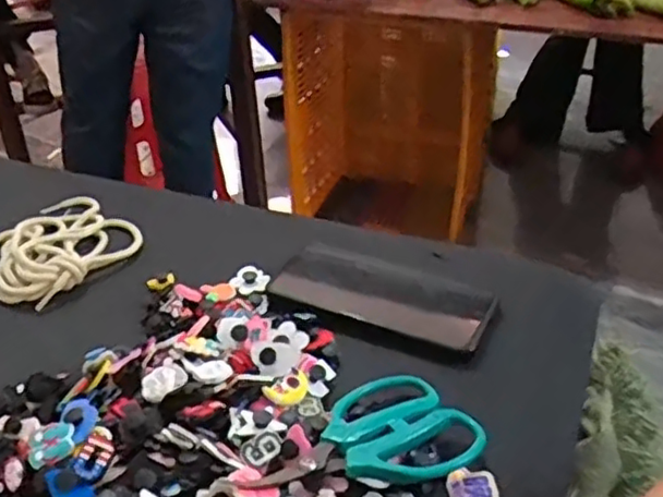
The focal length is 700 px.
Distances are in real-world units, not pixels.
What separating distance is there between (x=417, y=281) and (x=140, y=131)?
173.3 cm

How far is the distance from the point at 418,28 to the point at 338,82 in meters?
0.341

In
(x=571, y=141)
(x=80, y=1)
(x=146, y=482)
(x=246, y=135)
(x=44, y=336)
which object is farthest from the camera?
(x=571, y=141)

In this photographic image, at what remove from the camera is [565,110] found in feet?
8.507

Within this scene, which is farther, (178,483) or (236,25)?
(236,25)

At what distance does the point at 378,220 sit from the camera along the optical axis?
7.428 feet

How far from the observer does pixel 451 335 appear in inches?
19.51

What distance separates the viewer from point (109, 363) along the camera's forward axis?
1.501 feet

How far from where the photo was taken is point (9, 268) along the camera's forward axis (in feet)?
1.843

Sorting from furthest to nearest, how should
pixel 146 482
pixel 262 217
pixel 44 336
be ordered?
pixel 262 217, pixel 44 336, pixel 146 482

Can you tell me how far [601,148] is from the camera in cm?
261.2

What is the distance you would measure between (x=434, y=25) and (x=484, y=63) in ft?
1.008

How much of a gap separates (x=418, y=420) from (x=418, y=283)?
139 millimetres

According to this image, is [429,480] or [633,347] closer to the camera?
[429,480]

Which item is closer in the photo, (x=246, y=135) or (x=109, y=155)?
(x=109, y=155)

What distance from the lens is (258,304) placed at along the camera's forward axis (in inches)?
20.70

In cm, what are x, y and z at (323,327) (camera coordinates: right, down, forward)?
(-0.6, 5.7, 50.1)

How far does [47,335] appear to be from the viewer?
0.527 metres

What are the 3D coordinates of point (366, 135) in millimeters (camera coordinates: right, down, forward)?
(106, -340, 2105)

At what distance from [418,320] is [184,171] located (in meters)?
1.254

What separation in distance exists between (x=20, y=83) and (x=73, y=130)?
786 mm

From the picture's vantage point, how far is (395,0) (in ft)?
5.730

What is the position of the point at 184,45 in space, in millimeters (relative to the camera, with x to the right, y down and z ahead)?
(-323, -448, 1534)
